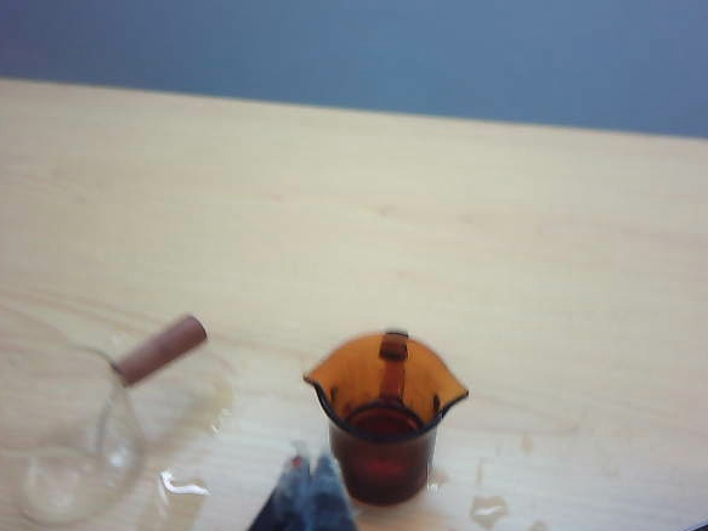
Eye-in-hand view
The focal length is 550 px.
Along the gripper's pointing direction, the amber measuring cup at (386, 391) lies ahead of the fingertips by 5.6 in.
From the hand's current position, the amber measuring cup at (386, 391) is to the right.
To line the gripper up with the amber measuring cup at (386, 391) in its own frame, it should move 0.7 in right and 5.0 in down.
